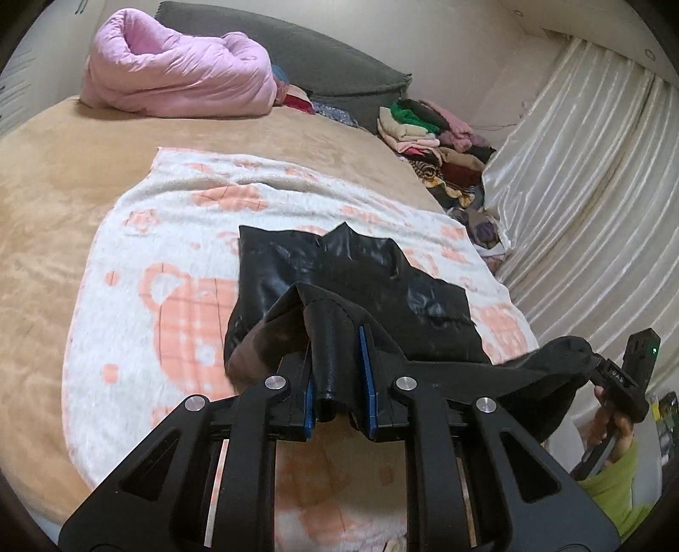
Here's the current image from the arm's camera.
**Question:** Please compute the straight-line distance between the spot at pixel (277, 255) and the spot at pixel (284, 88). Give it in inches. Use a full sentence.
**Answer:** The segment joining the spot at pixel (277, 255) and the spot at pixel (284, 88) has a length of 51.2 inches.

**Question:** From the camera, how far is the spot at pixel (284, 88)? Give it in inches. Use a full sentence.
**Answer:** Seen from the camera, the spot at pixel (284, 88) lies at a depth of 46.3 inches.

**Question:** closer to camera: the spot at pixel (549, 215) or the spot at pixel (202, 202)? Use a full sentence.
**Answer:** Between the spot at pixel (202, 202) and the spot at pixel (549, 215), the nearer to the camera turns out to be the spot at pixel (202, 202).

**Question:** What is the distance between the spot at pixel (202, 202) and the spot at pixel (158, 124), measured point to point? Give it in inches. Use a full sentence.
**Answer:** The distance of the spot at pixel (202, 202) from the spot at pixel (158, 124) is about 19.8 inches.

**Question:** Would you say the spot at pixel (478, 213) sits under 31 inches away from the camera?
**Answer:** no

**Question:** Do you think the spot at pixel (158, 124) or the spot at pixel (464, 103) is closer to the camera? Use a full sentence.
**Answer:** Of the spot at pixel (158, 124) and the spot at pixel (464, 103), the camera is closer to the spot at pixel (158, 124).

